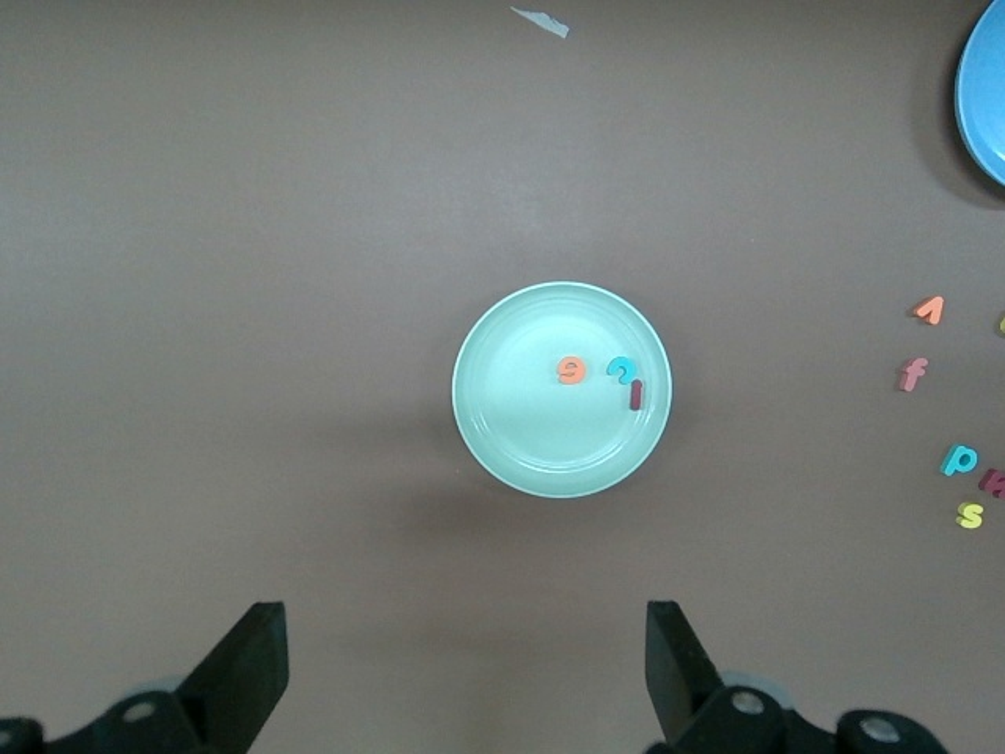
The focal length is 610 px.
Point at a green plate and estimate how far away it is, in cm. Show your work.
Position in the image: (518, 432)
Edge pixels: (484, 467), (638, 312)
Size in the image = sqrt((638 - 484)**2 + (467 - 312)**2) = 218 px
True size ~ 19.7 cm
Distance = focal length * true size / size in the image = 610 * 19.7 / 218 = 55.1 cm
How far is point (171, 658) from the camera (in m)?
0.612
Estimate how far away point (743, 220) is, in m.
0.551
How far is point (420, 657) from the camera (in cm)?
61.2
